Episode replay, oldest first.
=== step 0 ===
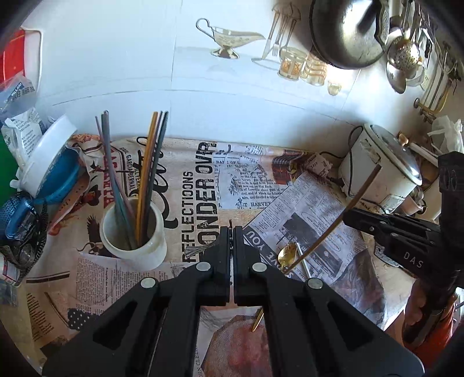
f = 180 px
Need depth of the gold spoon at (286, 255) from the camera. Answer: Estimated at 0.308 m.
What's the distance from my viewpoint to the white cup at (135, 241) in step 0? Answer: Looks like 0.228 m.
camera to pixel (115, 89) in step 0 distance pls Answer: That's 0.273 m.
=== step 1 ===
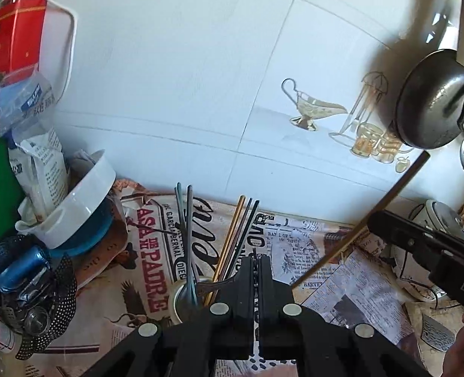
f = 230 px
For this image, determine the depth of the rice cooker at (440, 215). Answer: Looks like 0.403 m.
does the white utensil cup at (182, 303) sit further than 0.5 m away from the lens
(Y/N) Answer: N
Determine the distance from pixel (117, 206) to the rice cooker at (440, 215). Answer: They're about 0.725 m apart.
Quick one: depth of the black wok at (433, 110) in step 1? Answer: It's about 0.271 m away.
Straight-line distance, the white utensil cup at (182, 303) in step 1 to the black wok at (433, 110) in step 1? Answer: Roughly 0.507 m in a straight line.
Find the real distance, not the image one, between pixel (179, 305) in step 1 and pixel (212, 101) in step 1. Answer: approx 0.305 m
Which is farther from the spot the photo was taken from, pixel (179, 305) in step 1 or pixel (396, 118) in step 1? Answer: Pixel (396, 118) in step 1 lies farther out.
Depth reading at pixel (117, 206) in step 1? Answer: Close to 0.362 m.
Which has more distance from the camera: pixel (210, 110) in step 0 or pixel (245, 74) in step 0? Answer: That's pixel (210, 110) in step 0.
